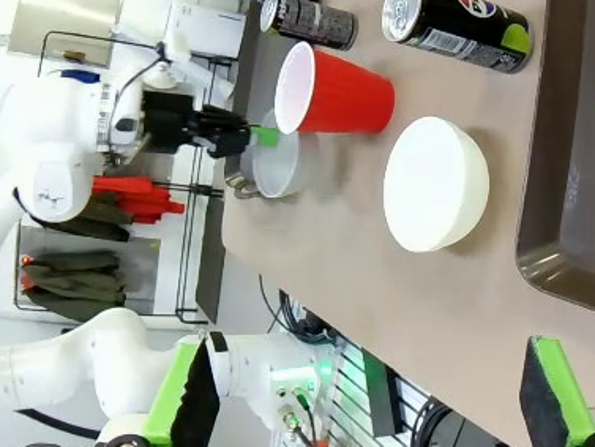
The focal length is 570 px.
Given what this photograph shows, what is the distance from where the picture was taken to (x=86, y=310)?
3843mm

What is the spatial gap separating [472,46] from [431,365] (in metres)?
0.287

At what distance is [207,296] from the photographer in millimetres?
4244

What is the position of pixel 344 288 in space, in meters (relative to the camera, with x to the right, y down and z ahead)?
(0.055, 0.077, 0.673)

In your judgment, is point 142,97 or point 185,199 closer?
point 142,97

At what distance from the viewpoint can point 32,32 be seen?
3.497m

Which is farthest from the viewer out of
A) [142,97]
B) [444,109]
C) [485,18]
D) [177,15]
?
[177,15]

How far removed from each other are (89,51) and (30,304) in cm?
181.5

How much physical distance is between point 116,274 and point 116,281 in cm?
10.4

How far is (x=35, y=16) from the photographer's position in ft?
11.426

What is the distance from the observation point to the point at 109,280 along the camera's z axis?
153.78 inches

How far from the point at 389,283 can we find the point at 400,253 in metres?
0.035

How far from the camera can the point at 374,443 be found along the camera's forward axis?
0.840 metres

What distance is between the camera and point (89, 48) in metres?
3.671

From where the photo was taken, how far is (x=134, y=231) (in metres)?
4.028

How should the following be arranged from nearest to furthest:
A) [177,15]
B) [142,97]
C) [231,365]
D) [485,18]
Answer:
1. [485,18]
2. [142,97]
3. [231,365]
4. [177,15]

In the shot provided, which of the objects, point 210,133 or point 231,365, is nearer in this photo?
point 210,133

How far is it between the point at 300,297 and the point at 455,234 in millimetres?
379

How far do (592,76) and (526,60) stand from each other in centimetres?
7.6

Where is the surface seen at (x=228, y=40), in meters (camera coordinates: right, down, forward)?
(-0.513, -1.295, 3.934)

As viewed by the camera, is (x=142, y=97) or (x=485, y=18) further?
(x=142, y=97)

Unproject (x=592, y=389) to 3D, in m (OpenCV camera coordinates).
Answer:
(0.196, 0.116, 0.342)

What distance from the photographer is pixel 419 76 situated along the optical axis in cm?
56.2
